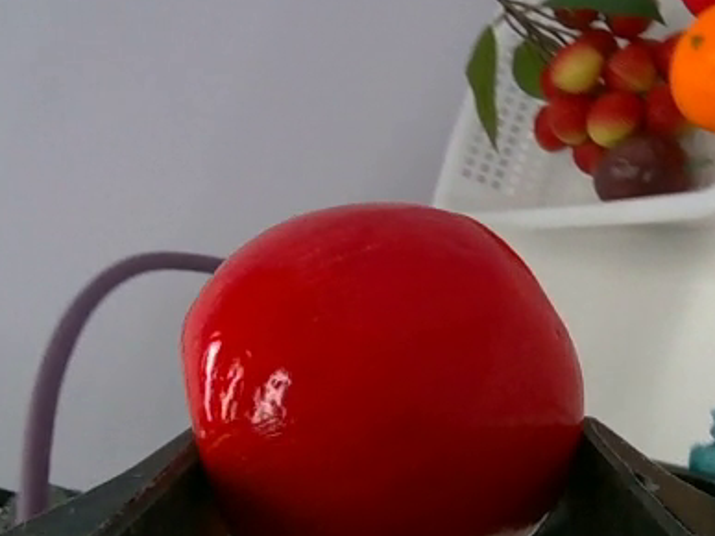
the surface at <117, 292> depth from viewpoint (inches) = 28.3
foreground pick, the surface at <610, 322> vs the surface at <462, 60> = surface at <610, 322>
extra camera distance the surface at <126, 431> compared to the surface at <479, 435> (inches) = 24.2
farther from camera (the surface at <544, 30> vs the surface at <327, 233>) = surface at <544, 30>
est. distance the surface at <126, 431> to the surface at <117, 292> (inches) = 5.4
